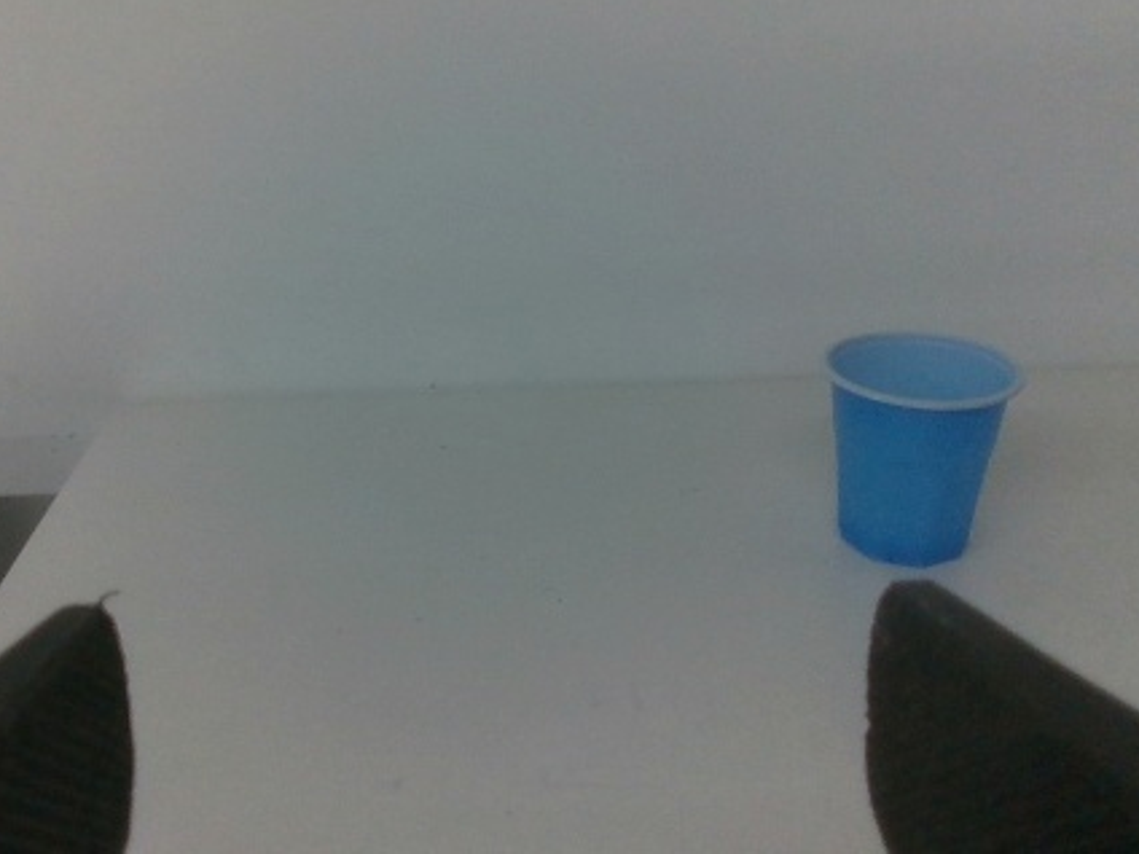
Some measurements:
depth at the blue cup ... 44.6cm
